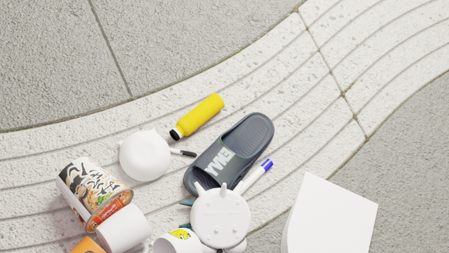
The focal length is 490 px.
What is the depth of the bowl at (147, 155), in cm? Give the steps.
Opposite edges: (145, 130), (145, 181)
True span ≈ 11.3 cm
Span in the image = 181 - 130 = 51 px
Depth = focal length × true span / span in the image = 490 × 11.3 / 51 = 108.6 cm
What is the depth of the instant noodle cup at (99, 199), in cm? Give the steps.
Opposite edges: (71, 162), (113, 214)
True span ≈ 13.9 cm
Span in the image = √((113 - 71)² + (214 - 162)²) = 67 px
Depth = focal length × true span / span in the image = 490 × 13.9 / 67 = 101.7 cm
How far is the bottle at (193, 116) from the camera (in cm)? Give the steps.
Opposite edges: (171, 137), (221, 97)
True span ≈ 14.7 cm
Span in the image = √((221 - 171)² + (137 - 97)²) = 64 px
Depth = focal length × true span / span in the image = 490 × 14.7 / 64 = 112.5 cm
